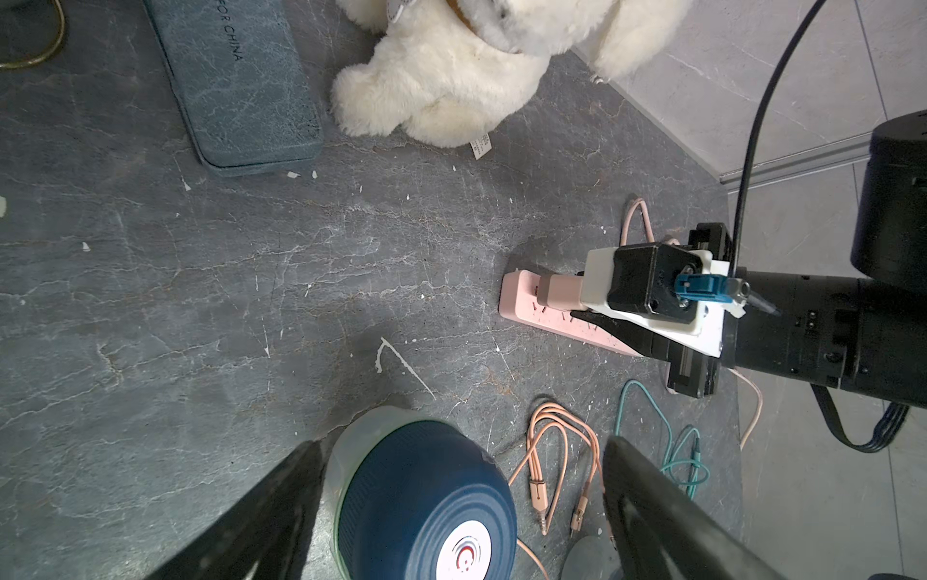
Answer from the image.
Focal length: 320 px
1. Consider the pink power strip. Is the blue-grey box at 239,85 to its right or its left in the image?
Left.
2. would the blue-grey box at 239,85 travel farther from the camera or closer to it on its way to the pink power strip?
Farther.
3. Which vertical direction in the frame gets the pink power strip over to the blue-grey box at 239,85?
Up.
